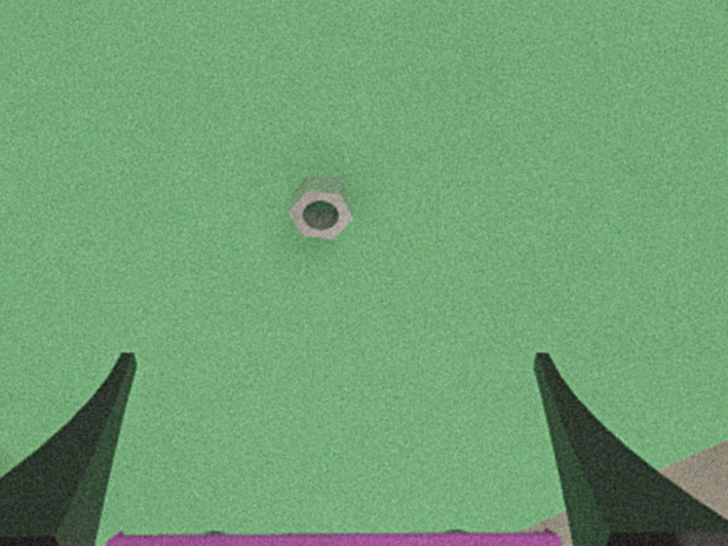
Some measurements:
the point at (446, 429) or the nut at (321, 219) nearer to camera
A) the nut at (321, 219)
B) the point at (446, 429)
A) the nut at (321, 219)
Need depth of the point at (503, 251) from the camera.
A) 4.2 in
B) 19.0 in
C) 8.9 in
C) 8.9 in
If I'm looking through this camera, how far away is the point at (259, 244)?
A) 8.8 in
B) 4.1 in
A) 8.8 in
